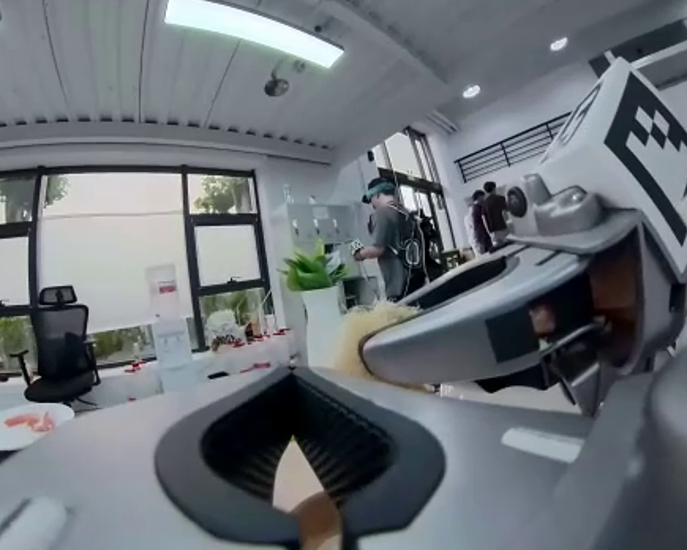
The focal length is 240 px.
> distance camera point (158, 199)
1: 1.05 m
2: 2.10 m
2
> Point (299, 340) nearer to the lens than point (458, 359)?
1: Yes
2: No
2
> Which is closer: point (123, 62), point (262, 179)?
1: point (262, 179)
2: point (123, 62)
2
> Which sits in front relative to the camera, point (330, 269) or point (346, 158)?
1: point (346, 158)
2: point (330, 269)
2
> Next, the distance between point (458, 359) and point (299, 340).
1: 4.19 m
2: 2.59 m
2
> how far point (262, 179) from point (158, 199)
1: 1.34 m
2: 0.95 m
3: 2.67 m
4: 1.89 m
1
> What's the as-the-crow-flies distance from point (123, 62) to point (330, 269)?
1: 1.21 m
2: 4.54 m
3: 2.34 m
3
